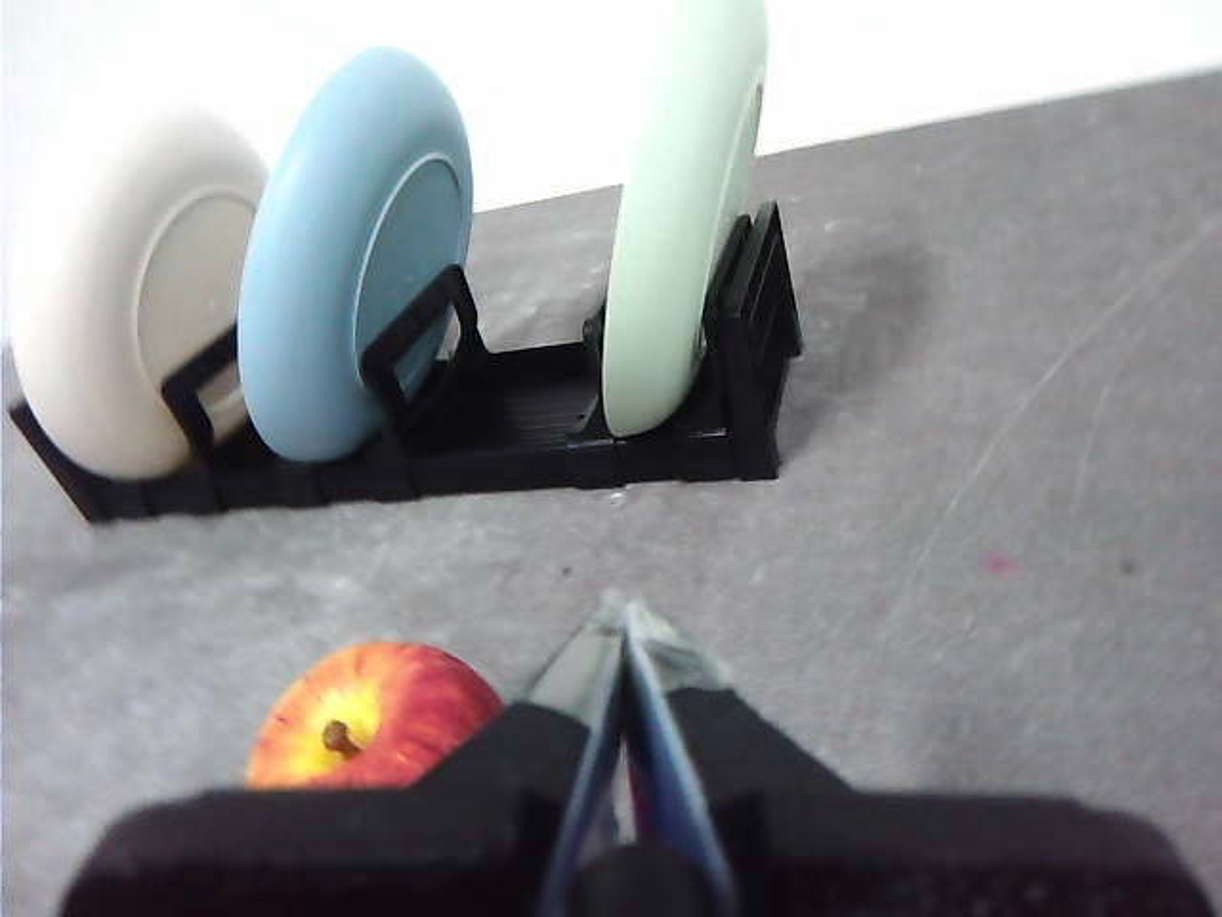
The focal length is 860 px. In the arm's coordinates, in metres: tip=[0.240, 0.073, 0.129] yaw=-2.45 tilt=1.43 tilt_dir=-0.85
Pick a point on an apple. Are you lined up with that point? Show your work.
Apple: at (379, 711)
Going straight down, the gripper lands: below the image
Gap right in the image ≈ -0.084 m
Gap up in the image ≈ 0.063 m
Image right, in the arm's axes = (cos(yaw), sin(yaw)) = (cos(-2.45), sin(-2.45)) = (-0.770, -0.638)
Image up, in the arm's axes = (-sin(yaw), cos(yaw)) = (0.638, -0.770)
Move = gap right × image right + gap up × image up = -0.084 × (-0.770, -0.638) + 0.063 × (0.638, -0.770) = (0.105, 0.005) m
New position = tip + move = (0.240, 0.073) + (0.105, 0.005) = (0.345, 0.078) m
Distance to move = √(0.105² + 0.005²) = 0.105 m
Lined up (within 0.02 m)? 0.105 ≥ 0.02, so no
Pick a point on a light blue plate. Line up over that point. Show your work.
Light blue plate: at (363, 218)
Going straight down, the gripper lands: below the image
Gap right in the image ≈ -0.103 m
Gap up in the image ≈ 0.250 m
Image right, in the arm's axes = (cos(yaw), sin(yaw)) = (cos(-2.45), sin(-2.45)) = (-0.770, -0.638)
Image up, in the arm's axes = (-sin(yaw), cos(yaw)) = (0.638, -0.770)
Move = gap right × image right + gap up × image up = -0.103 × (-0.770, -0.638) + 0.250 × (0.638, -0.770) = (0.239, -0.127) m
New position = tip + move = (0.240, 0.073) + (0.239, -0.127) = (0.479, -0.054) m
Distance to move = √(0.239² + (-0.127)²) = 0.271 m
Lined up before moving (within 0.02 m)? 0.271 ≥ 0.02, so no
